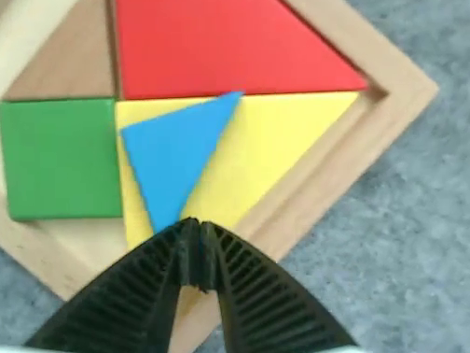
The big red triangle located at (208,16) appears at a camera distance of 11.3 cm.
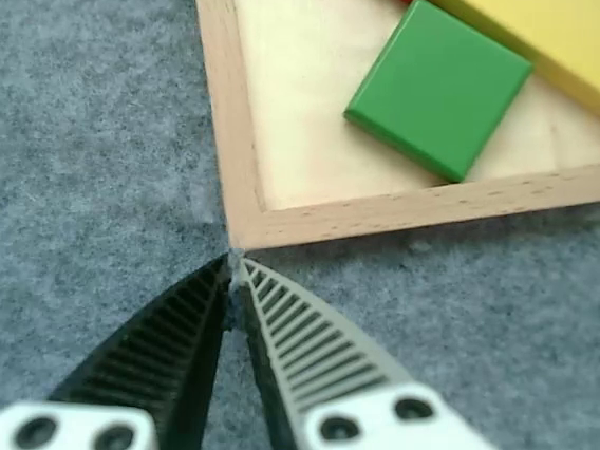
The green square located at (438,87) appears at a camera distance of 11.9 cm.
